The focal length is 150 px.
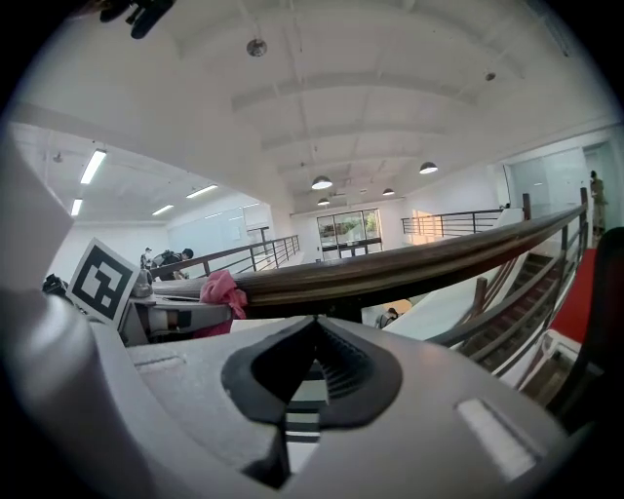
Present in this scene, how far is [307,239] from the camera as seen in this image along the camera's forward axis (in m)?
7.748

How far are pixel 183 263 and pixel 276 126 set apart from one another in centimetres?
345.7

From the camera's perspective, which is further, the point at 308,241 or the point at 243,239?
the point at 308,241

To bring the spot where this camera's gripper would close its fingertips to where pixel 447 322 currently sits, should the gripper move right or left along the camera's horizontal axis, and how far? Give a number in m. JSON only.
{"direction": "right", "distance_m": 1.834}

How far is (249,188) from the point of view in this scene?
2943 millimetres

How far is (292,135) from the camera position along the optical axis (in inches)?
130.67

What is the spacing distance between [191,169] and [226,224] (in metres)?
3.702

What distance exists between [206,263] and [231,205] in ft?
13.503

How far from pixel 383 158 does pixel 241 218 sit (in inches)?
217.30

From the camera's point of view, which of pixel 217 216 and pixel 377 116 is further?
pixel 217 216

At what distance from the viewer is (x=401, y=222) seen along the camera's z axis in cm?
754.9

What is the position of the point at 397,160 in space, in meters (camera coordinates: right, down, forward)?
(3.214, -3.419, 5.057)

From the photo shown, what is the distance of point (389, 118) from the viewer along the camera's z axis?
2858 millimetres

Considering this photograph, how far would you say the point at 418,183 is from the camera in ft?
16.730

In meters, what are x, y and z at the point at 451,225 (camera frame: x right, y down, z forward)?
(4.649, -0.665, 4.043)

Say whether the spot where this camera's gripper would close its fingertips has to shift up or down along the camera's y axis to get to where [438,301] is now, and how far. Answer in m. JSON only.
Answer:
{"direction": "down", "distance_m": 0.804}

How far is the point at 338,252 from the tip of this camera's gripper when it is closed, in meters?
7.992

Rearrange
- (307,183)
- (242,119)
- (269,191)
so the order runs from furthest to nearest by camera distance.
(307,183) → (269,191) → (242,119)

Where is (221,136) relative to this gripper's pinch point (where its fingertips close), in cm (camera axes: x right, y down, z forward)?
(-159.4, -185.7, 176.9)

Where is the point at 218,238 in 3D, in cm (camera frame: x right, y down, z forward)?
(-359.5, -23.7, 477.4)

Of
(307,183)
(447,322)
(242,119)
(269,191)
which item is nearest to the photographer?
(447,322)

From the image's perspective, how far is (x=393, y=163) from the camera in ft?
17.285

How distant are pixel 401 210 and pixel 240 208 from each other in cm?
788.8

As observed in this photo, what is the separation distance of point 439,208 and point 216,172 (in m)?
6.742

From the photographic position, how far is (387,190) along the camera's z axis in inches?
229.06

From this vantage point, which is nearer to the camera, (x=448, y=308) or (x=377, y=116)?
(x=448, y=308)

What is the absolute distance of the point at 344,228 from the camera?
310.87 inches
